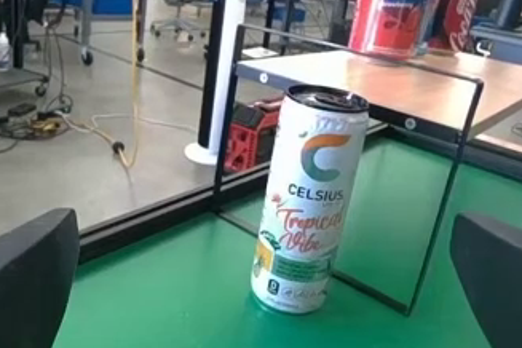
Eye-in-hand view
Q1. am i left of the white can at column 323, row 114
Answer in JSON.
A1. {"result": true}

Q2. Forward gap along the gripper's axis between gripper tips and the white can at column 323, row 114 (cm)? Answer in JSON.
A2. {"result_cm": 20.3}

